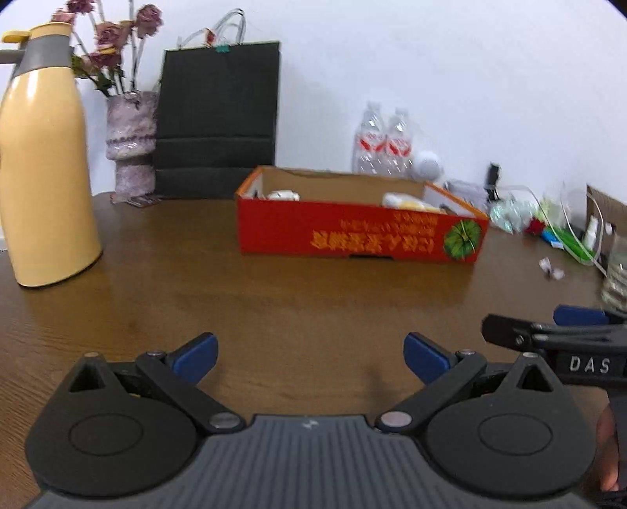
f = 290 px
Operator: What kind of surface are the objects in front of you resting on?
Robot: They are resting on a brown, wood-look tabletop.
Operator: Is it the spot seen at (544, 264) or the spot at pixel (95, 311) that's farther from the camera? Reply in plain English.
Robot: I think the spot seen at (544, 264).
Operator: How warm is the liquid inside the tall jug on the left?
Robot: I can't tell from the photo whether the jug holds any liquid or how warm it would be.
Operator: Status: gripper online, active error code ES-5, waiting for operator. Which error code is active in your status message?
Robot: ES-5
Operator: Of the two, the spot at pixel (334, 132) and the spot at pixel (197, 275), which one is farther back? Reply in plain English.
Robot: The spot at pixel (334, 132) is the farther one.
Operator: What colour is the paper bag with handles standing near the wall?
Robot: The paper bag is black.
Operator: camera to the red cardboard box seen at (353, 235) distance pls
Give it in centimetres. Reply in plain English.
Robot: It's about 34.0 cm away.
